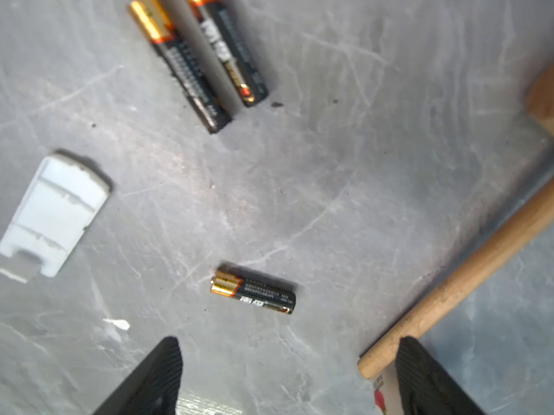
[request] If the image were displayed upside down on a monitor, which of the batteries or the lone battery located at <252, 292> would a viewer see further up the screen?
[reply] The lone battery.
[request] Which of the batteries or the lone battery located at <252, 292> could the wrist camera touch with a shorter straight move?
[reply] The batteries.
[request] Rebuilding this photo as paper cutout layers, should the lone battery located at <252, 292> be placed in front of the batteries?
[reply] No.
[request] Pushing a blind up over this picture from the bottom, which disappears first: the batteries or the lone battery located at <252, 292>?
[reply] The lone battery.
